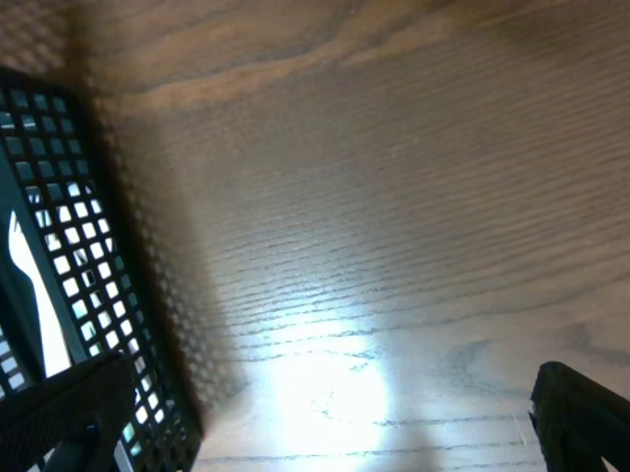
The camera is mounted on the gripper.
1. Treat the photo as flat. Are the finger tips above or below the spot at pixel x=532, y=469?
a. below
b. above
b.
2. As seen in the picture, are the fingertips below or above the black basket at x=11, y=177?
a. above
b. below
b.
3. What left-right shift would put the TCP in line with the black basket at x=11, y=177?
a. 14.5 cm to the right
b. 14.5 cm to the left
b.
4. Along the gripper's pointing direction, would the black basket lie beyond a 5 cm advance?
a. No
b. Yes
b.
